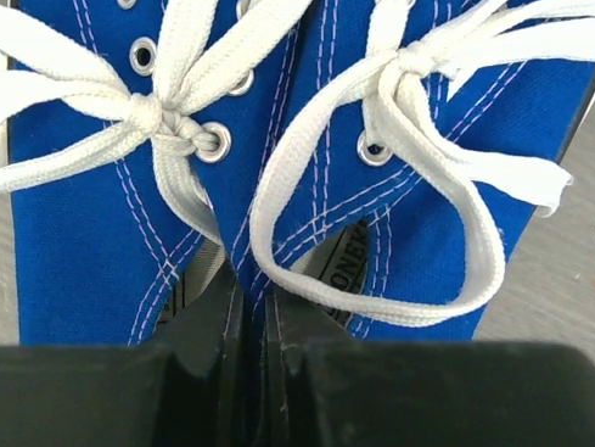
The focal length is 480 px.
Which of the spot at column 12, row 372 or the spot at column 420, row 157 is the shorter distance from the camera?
The spot at column 12, row 372

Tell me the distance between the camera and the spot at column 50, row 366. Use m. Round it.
0.03 meters

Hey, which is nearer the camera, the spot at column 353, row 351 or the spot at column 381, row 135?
The spot at column 353, row 351

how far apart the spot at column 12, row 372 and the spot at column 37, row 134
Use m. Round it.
0.11 meters

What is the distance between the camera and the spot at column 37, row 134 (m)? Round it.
0.12 meters

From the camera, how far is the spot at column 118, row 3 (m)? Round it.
0.12 meters

